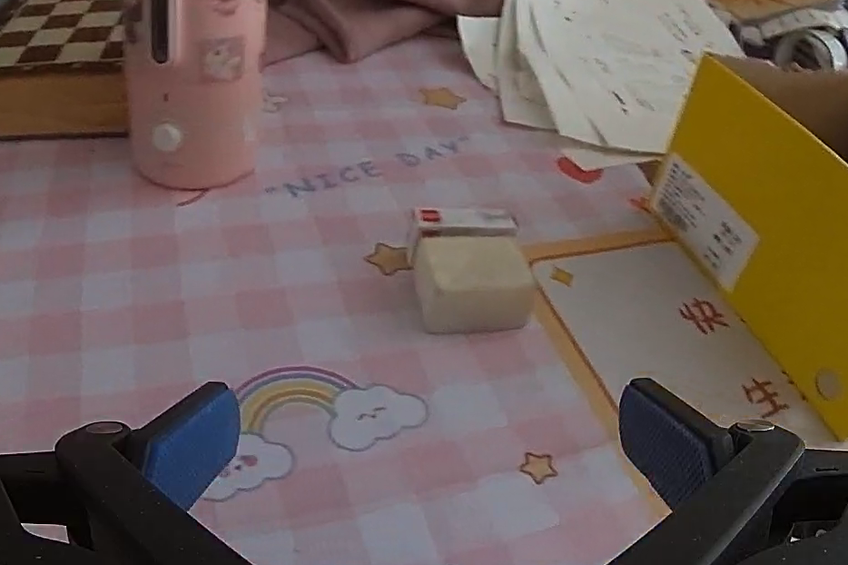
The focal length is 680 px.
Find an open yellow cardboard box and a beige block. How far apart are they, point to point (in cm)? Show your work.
Open yellow cardboard box: pixel (830, 267), depth ≈ 31.1 cm
Beige block: pixel (473, 282), depth ≈ 32.4 cm
Offset across the image ≈ 18.8 cm
Depth offset = 32.4 - 31.1 = 1.3 cm
Total distance = √(offset across the image² + depth offset²) = √(18.8² + 1.3²) = 18.8 cm
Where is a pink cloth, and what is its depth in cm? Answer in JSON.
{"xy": [375, 8], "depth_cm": 59.1}
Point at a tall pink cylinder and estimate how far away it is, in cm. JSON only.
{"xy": [193, 45], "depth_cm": 33.4}
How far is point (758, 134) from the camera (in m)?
0.35
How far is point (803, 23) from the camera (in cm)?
70.8
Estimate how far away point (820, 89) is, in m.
0.44
